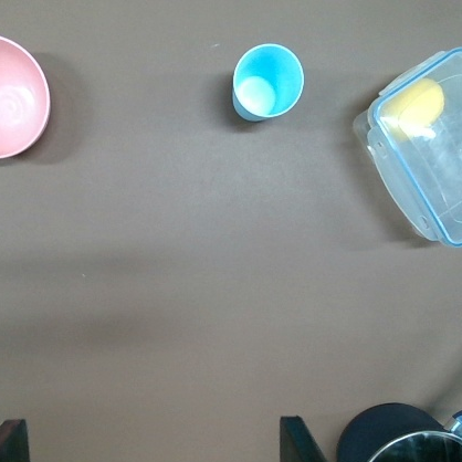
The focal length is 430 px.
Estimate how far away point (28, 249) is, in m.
0.558
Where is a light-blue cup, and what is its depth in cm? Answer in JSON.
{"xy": [268, 77], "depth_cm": 52.1}
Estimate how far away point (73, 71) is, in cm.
52.5
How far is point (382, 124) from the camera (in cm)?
47.5
